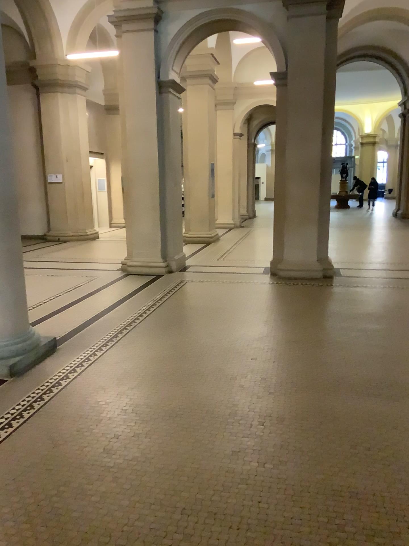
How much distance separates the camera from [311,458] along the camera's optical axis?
253 cm

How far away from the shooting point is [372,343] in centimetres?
425

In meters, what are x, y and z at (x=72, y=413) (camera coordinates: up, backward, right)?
(-0.99, -3.06, -0.89)

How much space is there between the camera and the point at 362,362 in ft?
12.6

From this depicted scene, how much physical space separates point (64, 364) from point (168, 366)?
899mm

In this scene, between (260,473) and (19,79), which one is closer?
(260,473)

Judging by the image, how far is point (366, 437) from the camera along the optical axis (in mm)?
2732

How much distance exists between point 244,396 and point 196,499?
1.12 meters

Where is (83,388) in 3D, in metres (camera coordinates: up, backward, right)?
(-0.92, -3.44, -0.92)

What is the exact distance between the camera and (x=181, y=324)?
191 inches

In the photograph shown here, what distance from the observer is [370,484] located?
7.62 feet

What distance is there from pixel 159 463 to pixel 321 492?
2.86 ft

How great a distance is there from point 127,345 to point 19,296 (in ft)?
3.52

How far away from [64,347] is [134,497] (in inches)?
88.8

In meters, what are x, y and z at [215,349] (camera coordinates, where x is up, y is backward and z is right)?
(-0.76, -4.17, 0.11)

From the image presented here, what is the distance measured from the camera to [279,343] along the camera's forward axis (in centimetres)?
430

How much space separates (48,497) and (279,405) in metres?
1.58

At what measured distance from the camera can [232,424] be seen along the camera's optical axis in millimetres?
2900

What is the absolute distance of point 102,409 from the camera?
3111mm
